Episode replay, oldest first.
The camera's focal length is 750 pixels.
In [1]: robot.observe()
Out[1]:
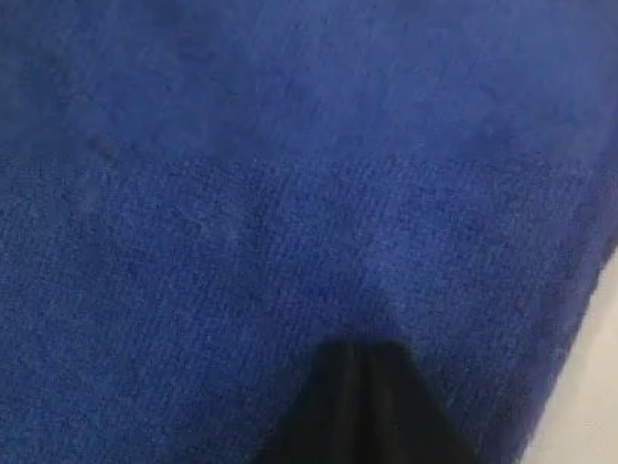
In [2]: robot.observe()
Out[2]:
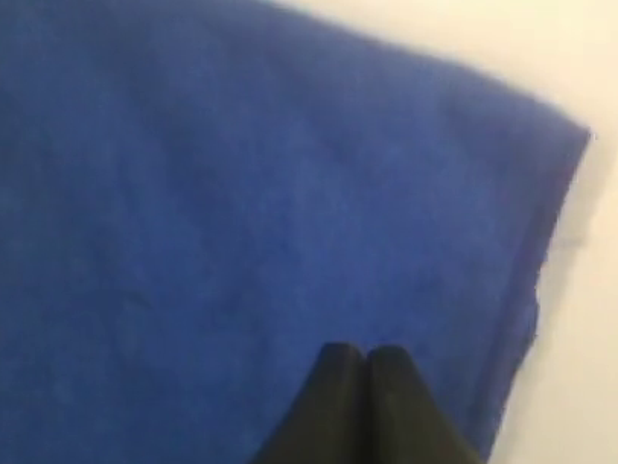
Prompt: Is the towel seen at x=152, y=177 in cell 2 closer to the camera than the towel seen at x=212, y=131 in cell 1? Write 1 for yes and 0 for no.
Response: 0

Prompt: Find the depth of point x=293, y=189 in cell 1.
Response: roughly 12.0 cm

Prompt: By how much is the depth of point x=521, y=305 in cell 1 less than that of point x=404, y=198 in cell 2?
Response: 5.0 cm

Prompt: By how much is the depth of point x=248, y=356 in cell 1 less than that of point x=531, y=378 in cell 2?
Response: 5.2 cm

